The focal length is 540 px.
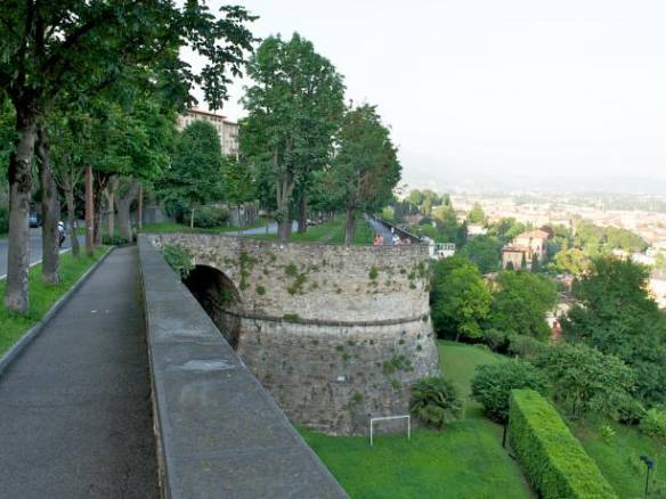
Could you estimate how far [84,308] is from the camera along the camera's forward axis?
1184cm

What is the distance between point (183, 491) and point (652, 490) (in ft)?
62.4

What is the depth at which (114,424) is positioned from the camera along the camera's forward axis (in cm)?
526

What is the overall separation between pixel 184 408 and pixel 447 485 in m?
15.5

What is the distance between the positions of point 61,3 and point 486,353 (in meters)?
33.1

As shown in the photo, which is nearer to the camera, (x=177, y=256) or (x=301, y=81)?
(x=177, y=256)

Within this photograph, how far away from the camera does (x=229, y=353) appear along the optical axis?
4551 mm

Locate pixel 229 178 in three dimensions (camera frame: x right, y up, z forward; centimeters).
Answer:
(-662, 457, 3479)

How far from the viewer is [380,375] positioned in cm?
2282

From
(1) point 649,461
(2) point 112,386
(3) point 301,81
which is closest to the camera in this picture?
(2) point 112,386

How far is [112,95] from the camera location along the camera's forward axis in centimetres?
1016

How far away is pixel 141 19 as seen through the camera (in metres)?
8.26

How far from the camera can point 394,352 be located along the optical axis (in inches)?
916

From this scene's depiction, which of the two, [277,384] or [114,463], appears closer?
[114,463]

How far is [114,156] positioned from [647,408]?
30340mm

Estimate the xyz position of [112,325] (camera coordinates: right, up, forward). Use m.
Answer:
(-4.07, -1.40, 9.98)

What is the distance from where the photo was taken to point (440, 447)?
1935cm

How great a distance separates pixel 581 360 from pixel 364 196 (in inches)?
678

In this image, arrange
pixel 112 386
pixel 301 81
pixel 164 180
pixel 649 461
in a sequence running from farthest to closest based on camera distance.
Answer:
pixel 164 180, pixel 301 81, pixel 649 461, pixel 112 386

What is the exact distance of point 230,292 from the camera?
76.5 ft

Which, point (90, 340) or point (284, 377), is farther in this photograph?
point (284, 377)

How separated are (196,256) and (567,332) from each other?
2539 centimetres

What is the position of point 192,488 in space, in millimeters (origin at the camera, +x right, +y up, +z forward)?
(-593, -1006, 2284)
